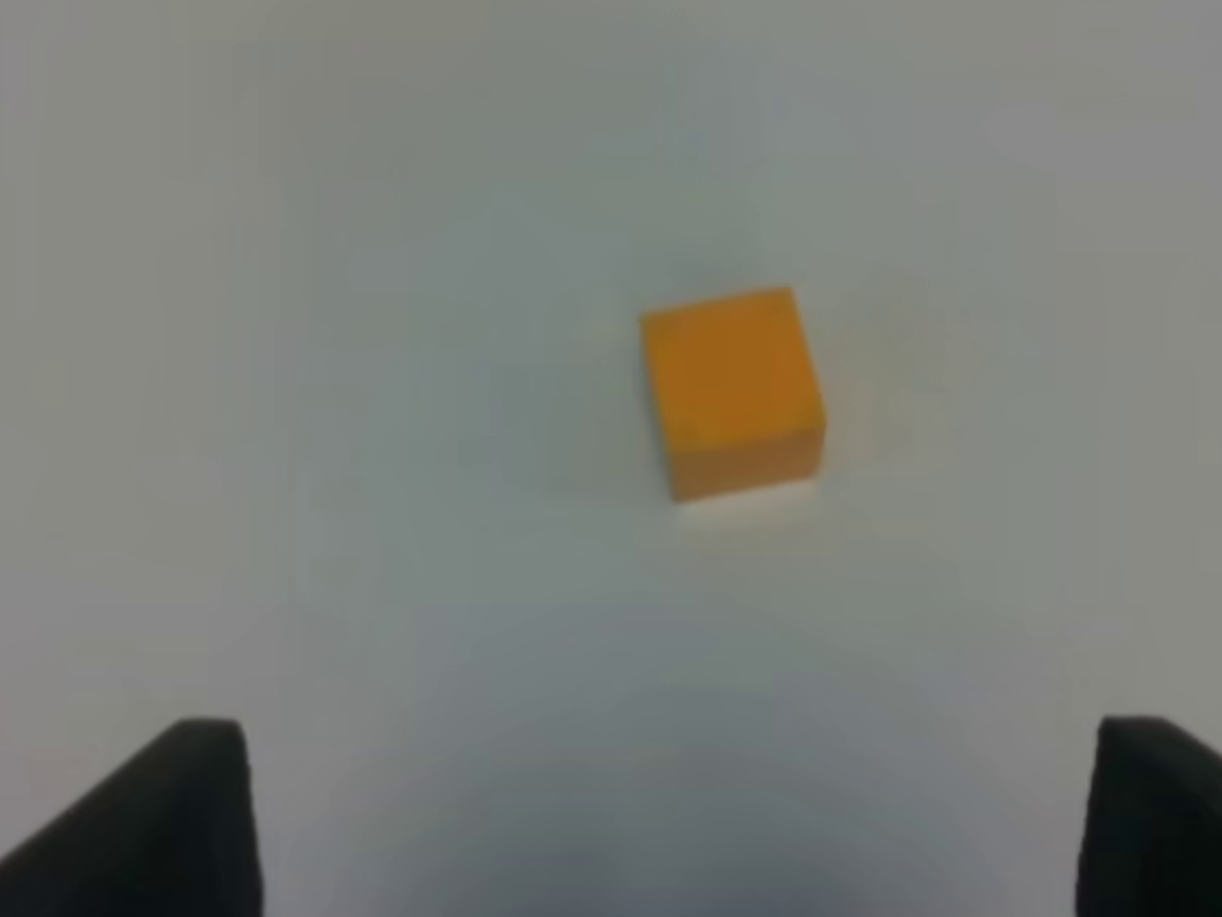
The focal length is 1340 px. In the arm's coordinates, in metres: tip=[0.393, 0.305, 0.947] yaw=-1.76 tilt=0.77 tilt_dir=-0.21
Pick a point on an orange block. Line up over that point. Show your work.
Orange block: pixel (736, 396)
Where the gripper would land: (633, 880)
Offset right in the picture ≈ 0.023 m
Offset up in the picture ≈ 0.103 m
Picture right, in the arm's axes = (cos(yaw), sin(yaw)) = (cos(-1.76), sin(-1.76)) = (-0.188, -0.982)
Picture up, in the arm's axes = (-sin(yaw), cos(yaw)) = (0.982, -0.188)
Move = offset right × picture right + offset up × picture up = 0.023 × (-0.188, -0.982) + 0.103 × (0.982, -0.188) = (0.097, -0.042) m
Goal = tip + move = (0.393, 0.305) + (0.097, -0.042) = (0.490, 0.263) m
Distance to move = √(0.097² + (-0.042)²) = 0.106 m
Lined up before moving (within 0.02 m)? 0.106 ≥ 0.02, so no
